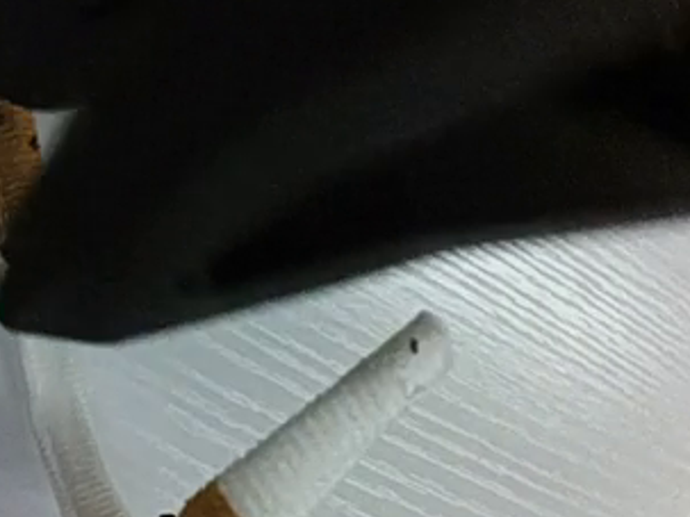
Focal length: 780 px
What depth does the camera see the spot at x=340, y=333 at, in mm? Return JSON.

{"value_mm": 170}

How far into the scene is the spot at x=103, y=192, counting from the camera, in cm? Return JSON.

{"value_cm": 4.8}

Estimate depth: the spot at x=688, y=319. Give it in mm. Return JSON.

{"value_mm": 195}

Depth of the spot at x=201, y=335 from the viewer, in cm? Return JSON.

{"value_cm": 16.2}

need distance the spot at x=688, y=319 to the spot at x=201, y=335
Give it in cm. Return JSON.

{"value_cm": 12.6}

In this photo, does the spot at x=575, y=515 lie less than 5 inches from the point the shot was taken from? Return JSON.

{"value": false}

